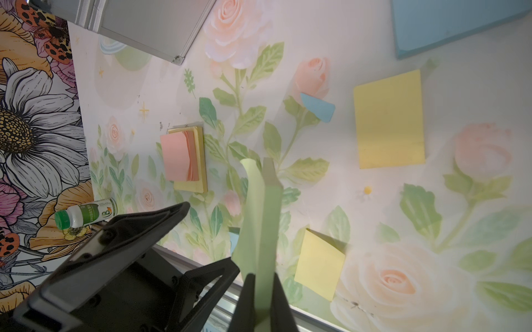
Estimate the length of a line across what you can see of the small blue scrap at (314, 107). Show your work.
True size ≈ 3.7 cm
Opposite edges: (303, 103), (332, 114)
Apparent size = sqrt((332 - 303)^2 + (114 - 103)^2) = 31 px
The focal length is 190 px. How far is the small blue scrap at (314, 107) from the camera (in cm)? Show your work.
Distance = focal length * true size / apparent size = 190 * 3.7 / 31 = 22.7 cm
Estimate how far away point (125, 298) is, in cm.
13.4
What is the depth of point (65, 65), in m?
0.55
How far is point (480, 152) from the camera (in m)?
0.16
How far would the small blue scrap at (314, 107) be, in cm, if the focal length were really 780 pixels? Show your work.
Distance = focal length * true size / apparent size = 780 * 3.7 / 31 = 93.1 cm
